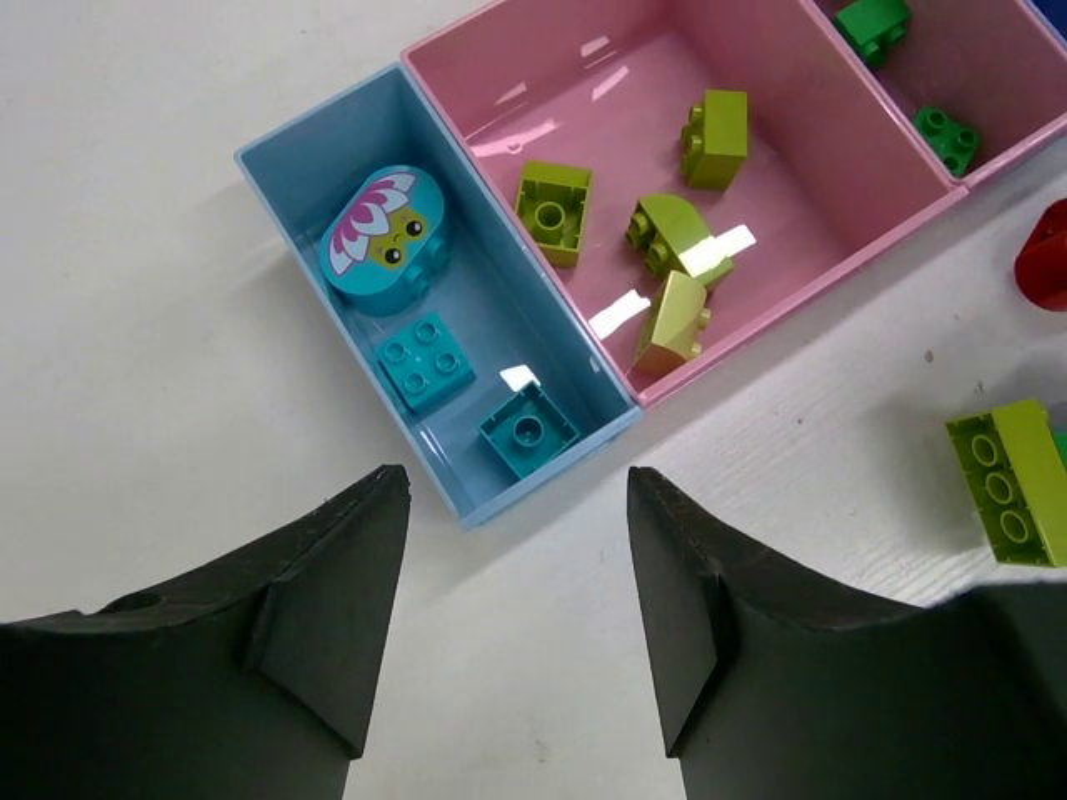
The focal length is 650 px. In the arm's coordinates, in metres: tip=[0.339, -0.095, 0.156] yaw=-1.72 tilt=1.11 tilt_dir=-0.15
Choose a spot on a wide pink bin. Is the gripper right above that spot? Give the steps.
Wide pink bin: pixel (591, 84)
Where the gripper would land: (525, 508)
Error right in the picture ≈ 0.032 m
Error up in the picture ≈ 0.212 m
Picture right, in the arm's axes = (cos(yaw), sin(yaw)) = (cos(-1.72), sin(-1.72)) = (-0.149, -0.989)
Picture up, in the arm's axes = (-sin(yaw), cos(yaw)) = (0.989, -0.149)
Move = error right × picture right + error up × picture up = 0.032 × (-0.149, -0.989) + 0.212 × (0.989, -0.149) = (0.205, -0.063) m
Goal = tip + move = (0.339, -0.095) + (0.205, -0.063) = (0.544, -0.158) m
Length of the move = √(0.205² + (-0.063)²) = 0.214 m
Lined up (within 0.02 m)? 0.214 ≥ 0.02, so no
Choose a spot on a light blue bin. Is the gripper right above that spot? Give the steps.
Light blue bin: pixel (517, 332)
Where the gripper would land: (525, 508)
Error right in the picture ≈ -0.005 m
Error up in the picture ≈ 0.083 m
Picture right, in the arm's axes = (cos(yaw), sin(yaw)) = (cos(-1.72), sin(-1.72)) = (-0.149, -0.989)
Picture up, in the arm's axes = (-sin(yaw), cos(yaw)) = (0.989, -0.149)
Move = error right × picture right + error up × picture up = -0.005 × (-0.149, -0.989) + 0.083 × (0.989, -0.149) = (0.083, -0.007) m
Goal = tip + move = (0.339, -0.095) + (0.083, -0.007) = (0.422, -0.102) m
Length of the move = √(0.083² + (-0.007)²) = 0.083 m
Lined up (within 0.02 m)? 0.083 ≥ 0.02, so no
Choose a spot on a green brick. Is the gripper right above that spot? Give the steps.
Green brick: pixel (717, 129)
Where the gripper would land: (525, 508)
Error right in the picture ≈ 0.085 m
Error up in the picture ≈ 0.166 m
Picture right, in the arm's axes = (cos(yaw), sin(yaw)) = (cos(-1.72), sin(-1.72)) = (-0.149, -0.989)
Picture up, in the arm's axes = (-sin(yaw), cos(yaw)) = (0.989, -0.149)
Move = error right × picture right + error up × picture up = 0.085 × (-0.149, -0.989) + 0.166 × (0.989, -0.149) = (0.152, -0.109) m
Goal = tip + move = (0.339, -0.095) + (0.152, -0.109) = (0.491, -0.204) m
Length of the move = √(0.152² + (-0.109)²) = 0.187 m
Lined up (within 0.02 m)? 0.187 ≥ 0.02, so no
